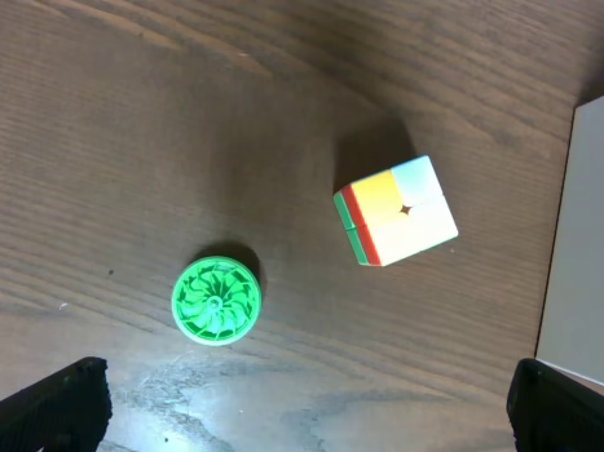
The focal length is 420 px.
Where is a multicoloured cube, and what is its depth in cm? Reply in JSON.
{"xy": [397, 209], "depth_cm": 23.2}
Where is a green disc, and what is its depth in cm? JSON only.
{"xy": [216, 300], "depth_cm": 24.1}
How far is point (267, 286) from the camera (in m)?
0.27
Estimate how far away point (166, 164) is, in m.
0.27
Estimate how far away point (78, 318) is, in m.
0.26
